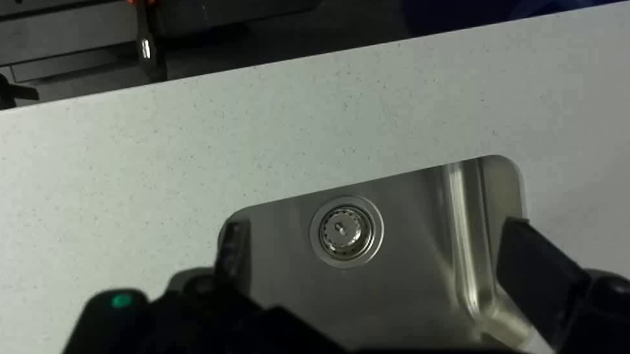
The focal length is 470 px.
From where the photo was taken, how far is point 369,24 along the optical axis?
53.03 inches

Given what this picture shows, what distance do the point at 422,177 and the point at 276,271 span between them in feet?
0.694

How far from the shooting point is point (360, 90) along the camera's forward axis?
539 mm

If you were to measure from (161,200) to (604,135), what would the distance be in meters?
0.543

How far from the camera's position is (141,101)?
48.8cm

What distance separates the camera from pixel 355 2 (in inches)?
52.40

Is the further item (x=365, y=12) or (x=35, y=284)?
(x=365, y=12)

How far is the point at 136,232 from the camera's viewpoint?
50.3cm

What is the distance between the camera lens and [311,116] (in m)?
0.530

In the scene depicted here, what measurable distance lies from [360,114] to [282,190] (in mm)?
124

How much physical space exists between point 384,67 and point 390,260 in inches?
8.97

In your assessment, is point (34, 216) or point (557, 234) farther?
point (557, 234)

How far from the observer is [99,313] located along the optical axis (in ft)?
0.330

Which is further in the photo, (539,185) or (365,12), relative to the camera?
(365,12)

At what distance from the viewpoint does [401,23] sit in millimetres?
1366

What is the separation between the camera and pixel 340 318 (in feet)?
1.875

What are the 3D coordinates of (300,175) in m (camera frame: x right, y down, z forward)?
(-0.017, -0.001, 0.536)

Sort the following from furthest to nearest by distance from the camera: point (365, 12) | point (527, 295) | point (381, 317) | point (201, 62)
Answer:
point (365, 12), point (201, 62), point (381, 317), point (527, 295)

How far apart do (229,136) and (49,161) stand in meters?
0.189

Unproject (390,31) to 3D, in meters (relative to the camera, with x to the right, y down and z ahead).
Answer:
(0.213, -0.414, 1.363)

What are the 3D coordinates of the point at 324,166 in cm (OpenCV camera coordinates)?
(1.0, -1.2, 54.1)

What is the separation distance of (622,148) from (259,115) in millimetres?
460

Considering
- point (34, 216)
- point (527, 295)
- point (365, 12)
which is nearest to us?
point (527, 295)
